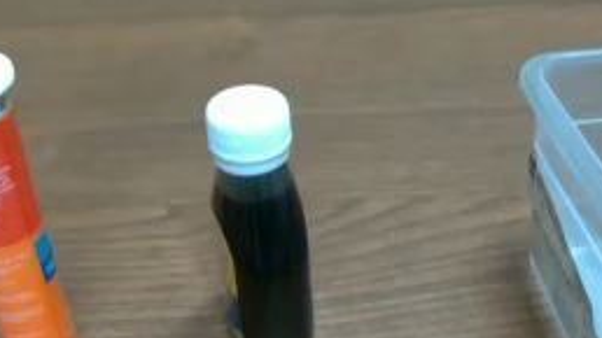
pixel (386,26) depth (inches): 22.7
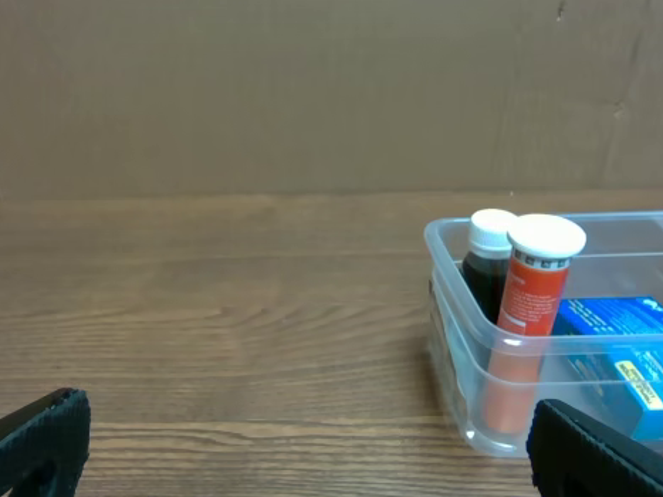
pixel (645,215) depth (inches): 13.2
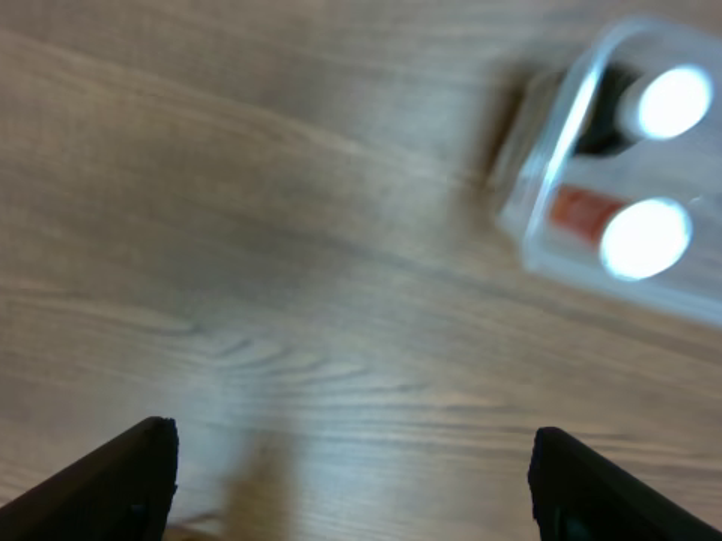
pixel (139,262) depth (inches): 13.6
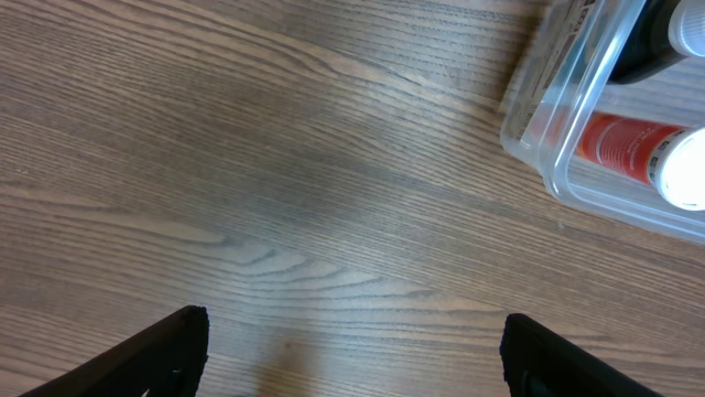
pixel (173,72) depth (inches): 9.9
